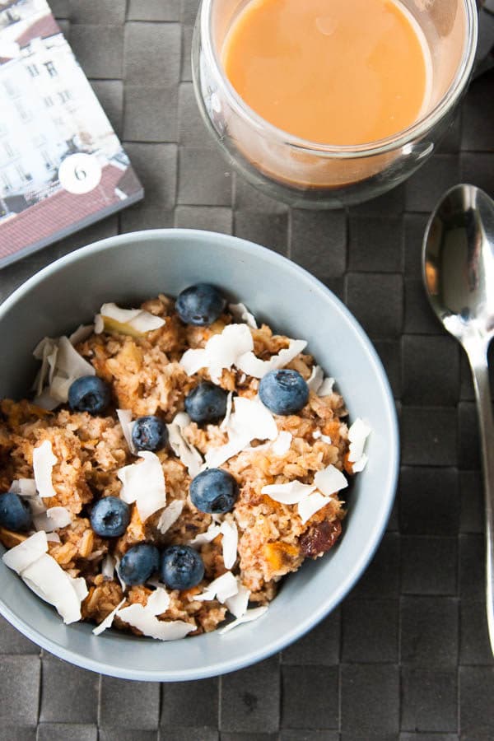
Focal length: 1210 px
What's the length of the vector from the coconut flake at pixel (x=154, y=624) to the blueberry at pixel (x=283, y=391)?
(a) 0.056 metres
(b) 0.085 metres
b

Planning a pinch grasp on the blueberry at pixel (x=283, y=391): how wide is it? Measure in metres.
0.016 metres

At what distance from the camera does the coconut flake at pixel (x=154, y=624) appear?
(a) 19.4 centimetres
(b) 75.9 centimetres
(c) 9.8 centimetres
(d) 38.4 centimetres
d

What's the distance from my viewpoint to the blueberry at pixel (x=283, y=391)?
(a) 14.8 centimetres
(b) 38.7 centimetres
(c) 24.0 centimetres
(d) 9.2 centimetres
b

